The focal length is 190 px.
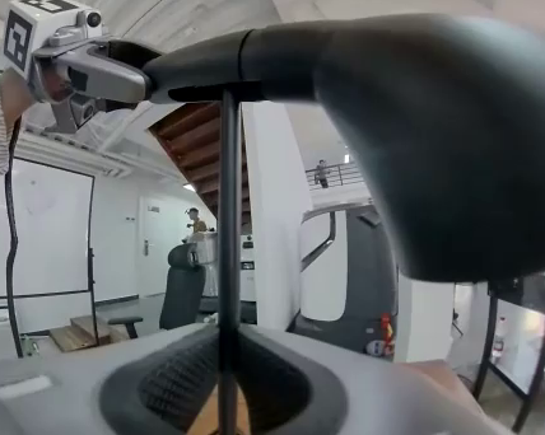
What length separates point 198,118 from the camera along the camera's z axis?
1961 millimetres

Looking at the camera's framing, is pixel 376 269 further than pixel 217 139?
No

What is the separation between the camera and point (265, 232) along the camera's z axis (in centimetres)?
124.7

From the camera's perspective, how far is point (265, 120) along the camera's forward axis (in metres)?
1.665

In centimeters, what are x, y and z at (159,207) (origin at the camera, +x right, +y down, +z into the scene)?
(-229.6, -22.5, 350.3)

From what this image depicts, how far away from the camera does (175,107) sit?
1.678m

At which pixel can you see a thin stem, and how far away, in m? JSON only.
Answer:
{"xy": [228, 223], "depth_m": 0.098}

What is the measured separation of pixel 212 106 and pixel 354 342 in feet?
7.961

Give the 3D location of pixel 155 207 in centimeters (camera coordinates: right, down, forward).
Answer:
(-233.1, -22.3, 341.3)

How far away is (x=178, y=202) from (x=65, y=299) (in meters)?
2.973

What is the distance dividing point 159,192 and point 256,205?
10.454 ft

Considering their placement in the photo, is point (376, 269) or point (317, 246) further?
point (317, 246)

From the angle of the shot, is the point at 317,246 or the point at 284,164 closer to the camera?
the point at 317,246

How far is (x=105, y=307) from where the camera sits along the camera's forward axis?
2132mm

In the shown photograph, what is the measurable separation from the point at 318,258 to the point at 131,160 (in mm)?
2829

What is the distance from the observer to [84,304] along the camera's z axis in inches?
74.29

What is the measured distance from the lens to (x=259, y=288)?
47.75 inches

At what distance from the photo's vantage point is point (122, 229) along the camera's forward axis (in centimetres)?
268.1
